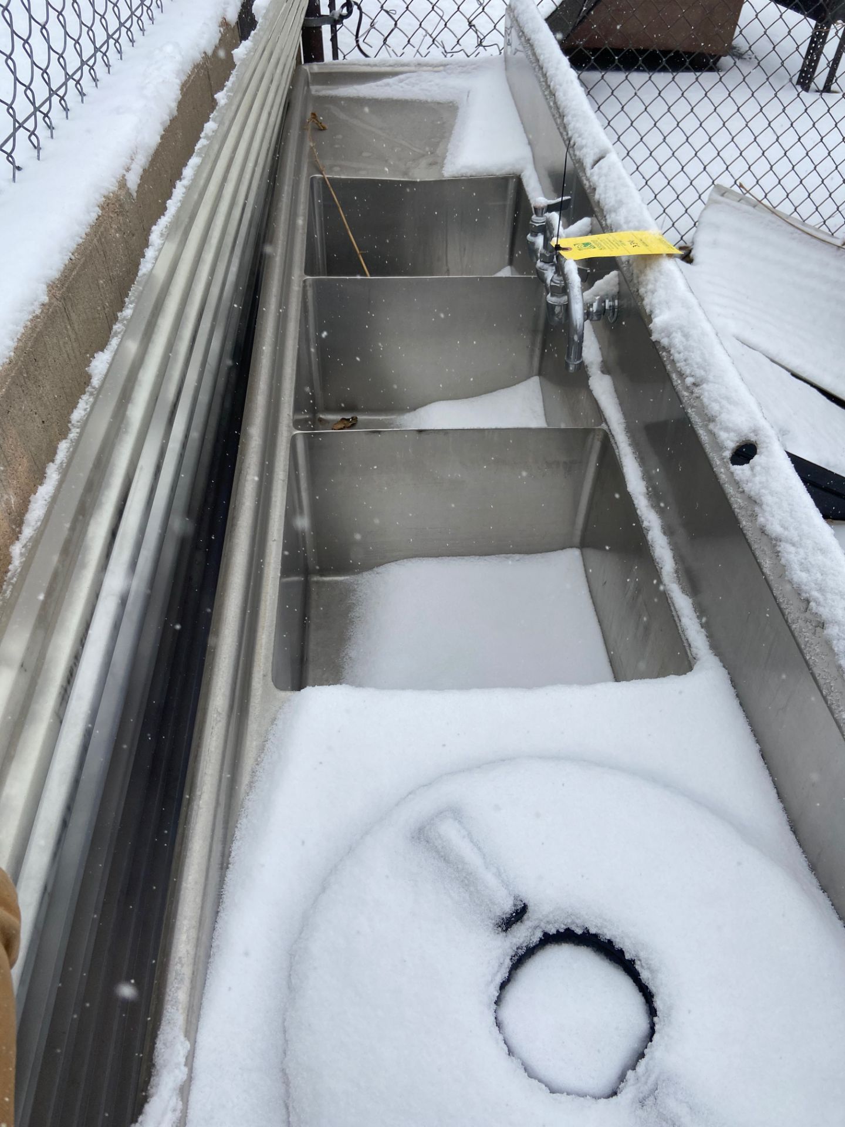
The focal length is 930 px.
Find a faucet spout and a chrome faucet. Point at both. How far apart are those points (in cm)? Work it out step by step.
Faucet spout: at (574, 316), depth ~ 119.5 cm
Chrome faucet: at (563, 284), depth ~ 128.5 cm
Difference across the image ~ 6.8 cm
Depth difference = 128.5 - 119.5 = 9.0 cm
Total distance = sqrt(difference across the image**2 + depth difference**2) = sqrt(6.8**2 + 9.0**2) = 11.3 cm
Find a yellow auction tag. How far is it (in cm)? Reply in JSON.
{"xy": [615, 245], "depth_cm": 112.9}
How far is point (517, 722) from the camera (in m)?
0.886
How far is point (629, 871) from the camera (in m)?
0.754
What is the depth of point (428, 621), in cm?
121.7
